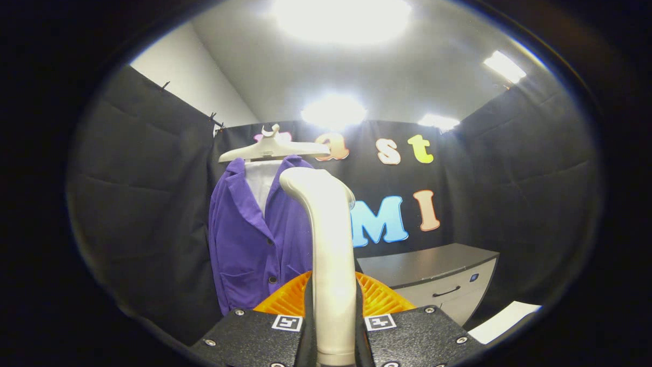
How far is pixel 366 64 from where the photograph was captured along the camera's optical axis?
200.5cm

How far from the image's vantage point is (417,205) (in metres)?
1.016

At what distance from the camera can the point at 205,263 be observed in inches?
27.97

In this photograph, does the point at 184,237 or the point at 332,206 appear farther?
the point at 184,237

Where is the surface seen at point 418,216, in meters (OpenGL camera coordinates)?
(0.578, -0.229, -0.988)

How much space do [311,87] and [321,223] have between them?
10.192 feet

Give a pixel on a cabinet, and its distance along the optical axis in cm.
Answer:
(436, 274), 39.1 cm

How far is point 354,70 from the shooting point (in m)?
2.153

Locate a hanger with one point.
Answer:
(273, 149)

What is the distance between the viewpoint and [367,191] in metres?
1.035

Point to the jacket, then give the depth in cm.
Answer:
(252, 236), 41.9 cm

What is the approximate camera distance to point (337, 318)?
0.245 feet

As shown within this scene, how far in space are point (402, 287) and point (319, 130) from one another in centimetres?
115.9

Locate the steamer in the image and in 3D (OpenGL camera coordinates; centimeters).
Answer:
(327, 247), at (0.1, -5.1, -11.6)

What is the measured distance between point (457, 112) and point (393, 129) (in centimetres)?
312.6

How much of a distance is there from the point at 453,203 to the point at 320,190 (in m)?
1.238

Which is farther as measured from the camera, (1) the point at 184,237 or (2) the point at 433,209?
(2) the point at 433,209

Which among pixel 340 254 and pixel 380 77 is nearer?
pixel 340 254

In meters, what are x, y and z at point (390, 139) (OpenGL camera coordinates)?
(0.475, 0.382, -1.222)

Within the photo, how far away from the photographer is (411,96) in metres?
2.671

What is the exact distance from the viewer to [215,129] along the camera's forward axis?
3.927 feet
